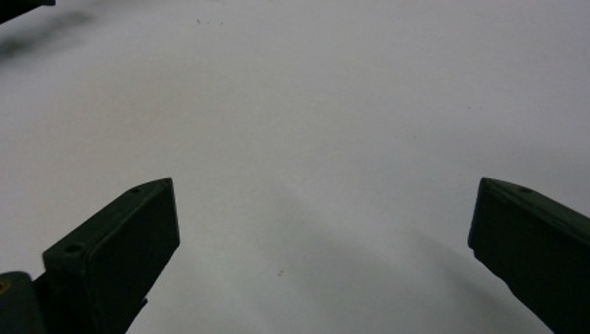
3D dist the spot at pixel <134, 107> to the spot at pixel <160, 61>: 6.1 centimetres
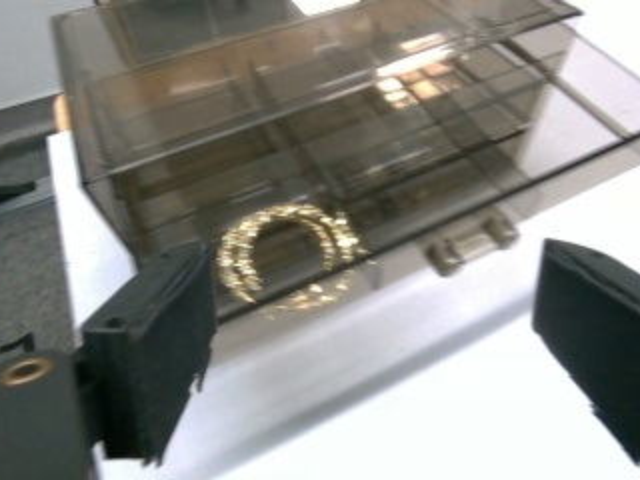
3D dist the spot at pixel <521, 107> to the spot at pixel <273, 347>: 18.9 centimetres
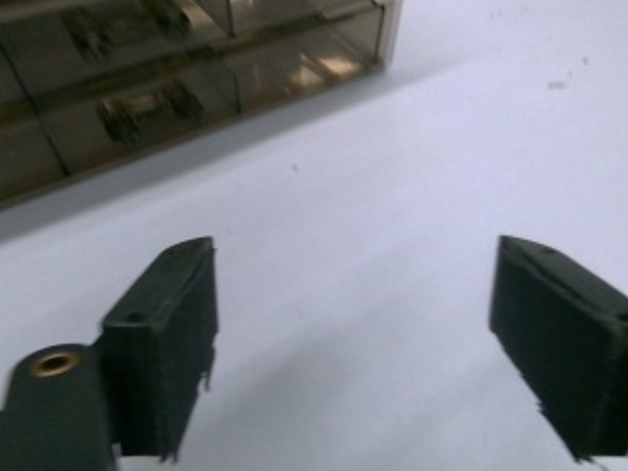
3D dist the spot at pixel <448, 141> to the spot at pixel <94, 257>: 14.6 centimetres
